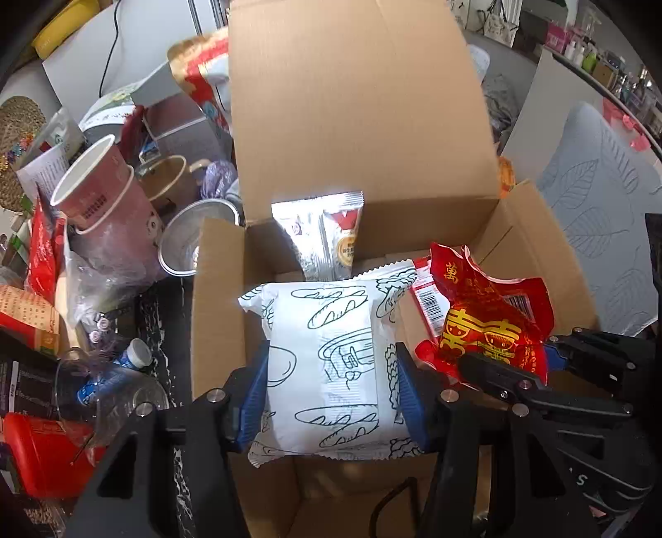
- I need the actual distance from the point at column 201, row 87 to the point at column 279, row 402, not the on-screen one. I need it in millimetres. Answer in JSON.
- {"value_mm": 240}
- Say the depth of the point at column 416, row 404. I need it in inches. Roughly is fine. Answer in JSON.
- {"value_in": 3}
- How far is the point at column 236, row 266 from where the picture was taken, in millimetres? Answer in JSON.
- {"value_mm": 162}
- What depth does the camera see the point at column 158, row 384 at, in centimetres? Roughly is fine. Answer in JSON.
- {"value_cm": 21}
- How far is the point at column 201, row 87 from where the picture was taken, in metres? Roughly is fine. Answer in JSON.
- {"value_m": 0.15}
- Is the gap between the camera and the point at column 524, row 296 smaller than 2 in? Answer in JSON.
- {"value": false}
